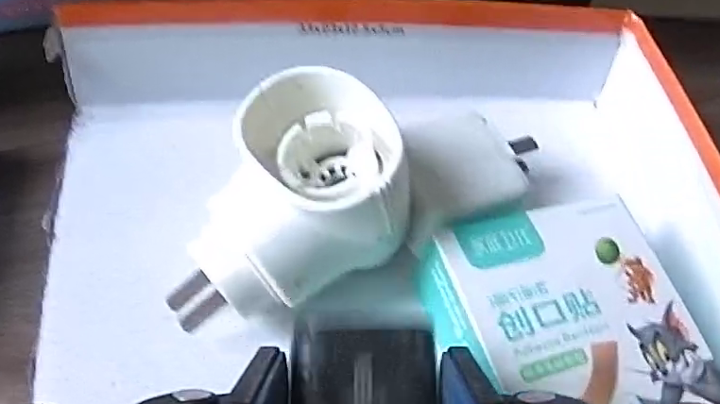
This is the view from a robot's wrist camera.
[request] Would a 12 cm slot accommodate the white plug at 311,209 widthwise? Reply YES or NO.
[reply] YES
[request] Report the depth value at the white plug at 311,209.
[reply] about 184 mm
